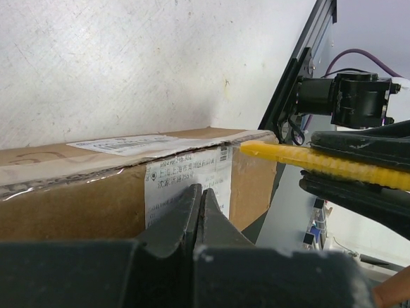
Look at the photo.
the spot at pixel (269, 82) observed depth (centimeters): 39.3
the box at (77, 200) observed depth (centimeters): 9.3
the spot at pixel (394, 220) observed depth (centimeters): 11.1
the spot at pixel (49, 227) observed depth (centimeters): 8.8
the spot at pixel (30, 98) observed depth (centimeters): 14.0
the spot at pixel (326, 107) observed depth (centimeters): 44.5
